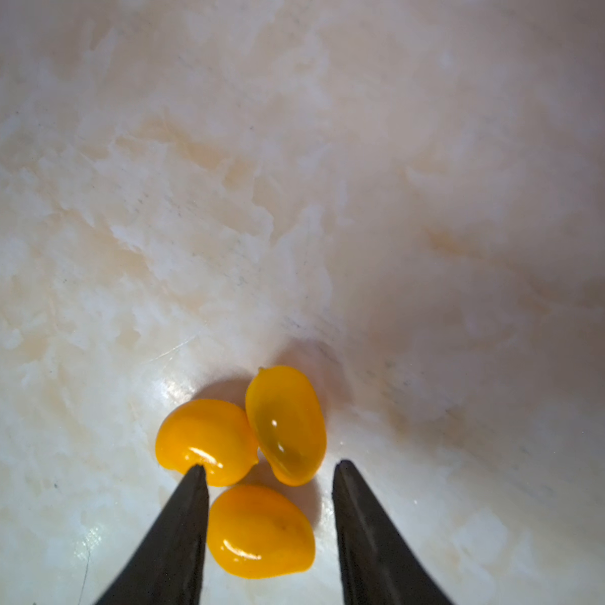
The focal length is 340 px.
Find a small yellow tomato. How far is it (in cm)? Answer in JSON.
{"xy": [285, 414], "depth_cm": 11.0}
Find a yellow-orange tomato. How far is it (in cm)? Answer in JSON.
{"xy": [258, 534], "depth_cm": 11.2}
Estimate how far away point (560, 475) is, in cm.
10.8
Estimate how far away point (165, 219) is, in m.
0.139
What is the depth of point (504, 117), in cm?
10.9
